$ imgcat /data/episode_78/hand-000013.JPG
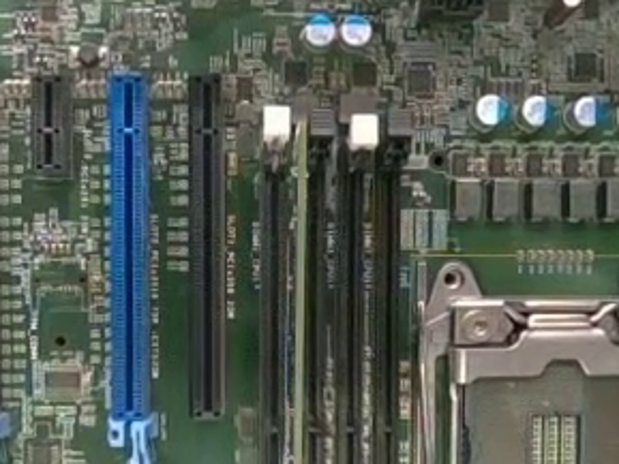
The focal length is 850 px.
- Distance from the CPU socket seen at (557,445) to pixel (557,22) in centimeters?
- 11.5 cm
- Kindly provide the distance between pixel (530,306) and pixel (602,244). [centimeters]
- 2.8 cm
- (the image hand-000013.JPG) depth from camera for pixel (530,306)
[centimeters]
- 23.2 cm
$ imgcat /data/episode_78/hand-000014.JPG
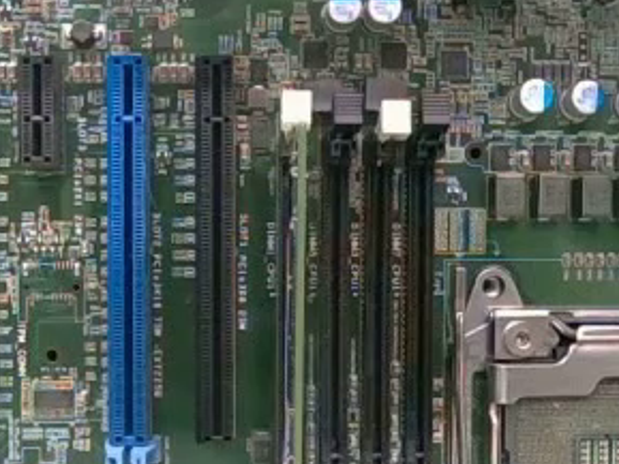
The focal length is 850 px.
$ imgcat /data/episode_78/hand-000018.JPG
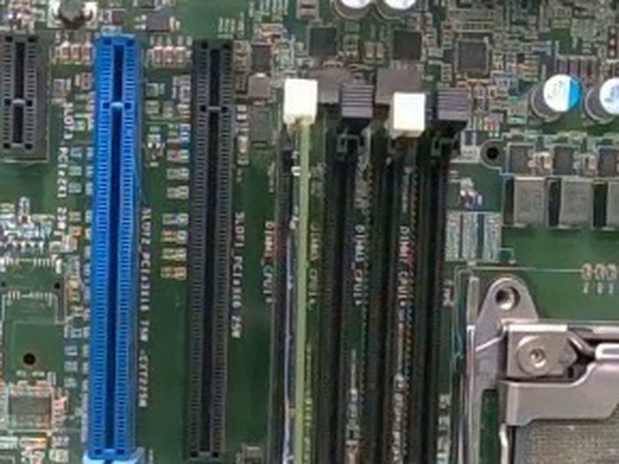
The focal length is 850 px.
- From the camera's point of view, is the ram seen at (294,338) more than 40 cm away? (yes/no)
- no
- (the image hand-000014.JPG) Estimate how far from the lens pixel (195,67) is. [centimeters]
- 19.8 cm
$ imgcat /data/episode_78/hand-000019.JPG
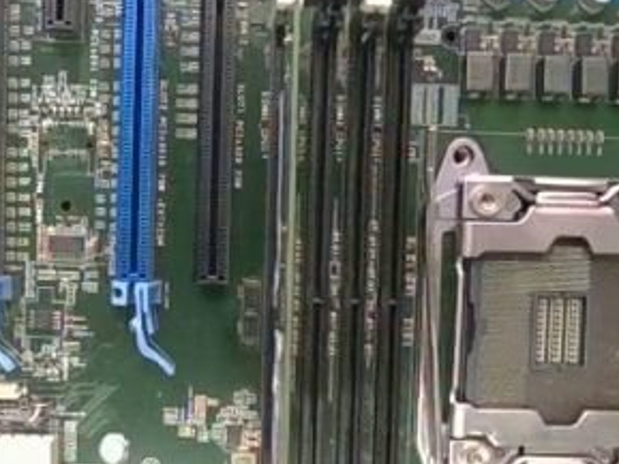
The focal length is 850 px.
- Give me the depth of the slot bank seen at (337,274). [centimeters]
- 23.0 cm
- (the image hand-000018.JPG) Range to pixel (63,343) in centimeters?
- 18.4 cm
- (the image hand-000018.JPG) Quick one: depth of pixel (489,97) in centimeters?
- 19.5 cm
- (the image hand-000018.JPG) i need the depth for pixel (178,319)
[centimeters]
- 18.7 cm
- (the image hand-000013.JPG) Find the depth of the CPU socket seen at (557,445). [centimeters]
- 23.2 cm
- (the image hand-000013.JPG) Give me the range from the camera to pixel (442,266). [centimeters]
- 23.4 cm
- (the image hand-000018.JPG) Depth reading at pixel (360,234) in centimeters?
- 19.0 cm
